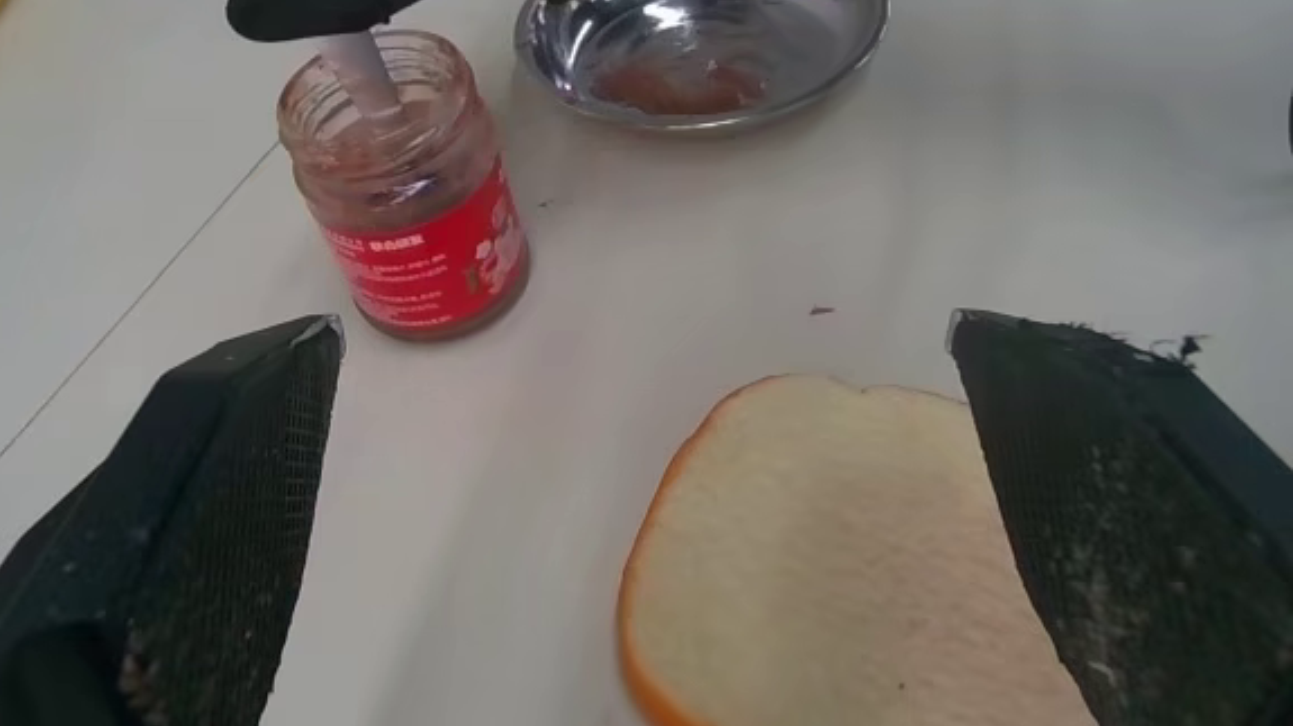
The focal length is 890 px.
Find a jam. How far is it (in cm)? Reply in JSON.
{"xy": [401, 189], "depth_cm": 22.5}
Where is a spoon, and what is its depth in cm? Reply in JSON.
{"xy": [358, 84], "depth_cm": 22.6}
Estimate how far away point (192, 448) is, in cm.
6.8
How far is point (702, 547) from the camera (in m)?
0.199
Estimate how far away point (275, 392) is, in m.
0.081
